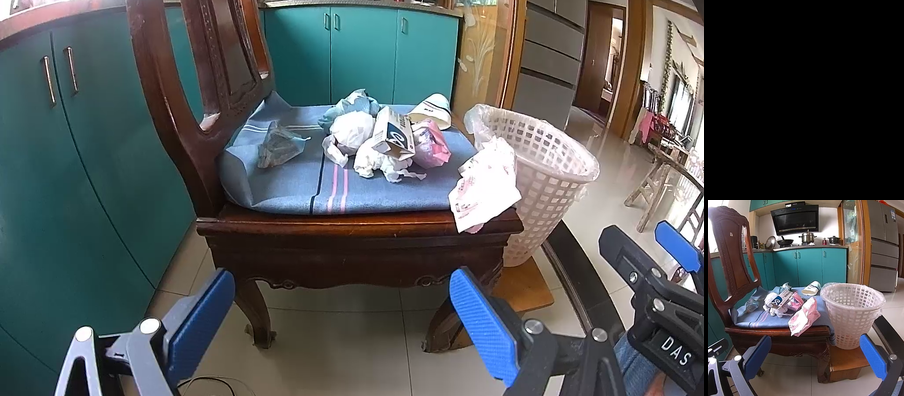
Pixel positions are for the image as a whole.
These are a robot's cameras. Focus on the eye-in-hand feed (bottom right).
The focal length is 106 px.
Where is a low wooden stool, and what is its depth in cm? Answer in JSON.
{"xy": [848, 365], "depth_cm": 39.3}
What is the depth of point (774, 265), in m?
1.64
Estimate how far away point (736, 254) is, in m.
0.39
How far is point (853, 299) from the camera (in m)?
0.56
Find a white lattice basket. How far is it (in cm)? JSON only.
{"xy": [853, 314], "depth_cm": 33.8}
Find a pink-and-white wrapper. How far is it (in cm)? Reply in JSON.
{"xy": [804, 316], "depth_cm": 25.6}
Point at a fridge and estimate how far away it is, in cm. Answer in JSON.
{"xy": [884, 250], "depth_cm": 136.4}
